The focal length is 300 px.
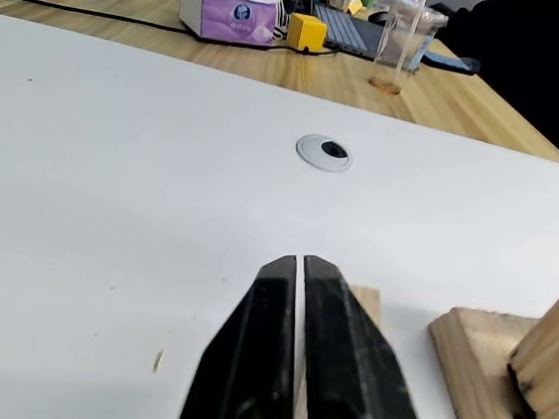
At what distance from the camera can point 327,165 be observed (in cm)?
29.2

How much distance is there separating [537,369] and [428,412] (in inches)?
2.23

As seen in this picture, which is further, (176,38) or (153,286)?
(176,38)

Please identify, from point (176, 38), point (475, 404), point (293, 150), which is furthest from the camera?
point (176, 38)

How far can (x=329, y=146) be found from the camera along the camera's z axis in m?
0.317

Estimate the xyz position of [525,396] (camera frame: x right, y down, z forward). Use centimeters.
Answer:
(11.0, 8.3, 12.2)

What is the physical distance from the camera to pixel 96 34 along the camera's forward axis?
1.372 feet

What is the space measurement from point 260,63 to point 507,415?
19.43 inches

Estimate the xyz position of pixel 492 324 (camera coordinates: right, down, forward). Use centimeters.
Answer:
(11.9, 6.4, 15.8)

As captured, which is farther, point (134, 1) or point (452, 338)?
point (134, 1)

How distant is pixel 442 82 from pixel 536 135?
8.10 inches

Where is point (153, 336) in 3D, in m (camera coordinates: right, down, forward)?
(-0.061, 0.061, 0.144)

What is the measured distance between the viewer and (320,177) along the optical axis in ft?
0.907

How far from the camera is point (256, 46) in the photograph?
1.723ft

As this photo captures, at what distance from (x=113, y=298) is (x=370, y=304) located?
0.426 ft

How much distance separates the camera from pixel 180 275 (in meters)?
0.171

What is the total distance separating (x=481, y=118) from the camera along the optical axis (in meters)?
0.537

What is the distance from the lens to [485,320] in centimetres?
15.9

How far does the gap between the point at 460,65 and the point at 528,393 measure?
2.865ft

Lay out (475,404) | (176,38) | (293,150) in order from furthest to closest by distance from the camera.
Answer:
(176,38) > (293,150) > (475,404)

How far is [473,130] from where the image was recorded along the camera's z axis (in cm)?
48.6

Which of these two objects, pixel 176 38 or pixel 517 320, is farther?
pixel 176 38

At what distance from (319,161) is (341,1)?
826 mm
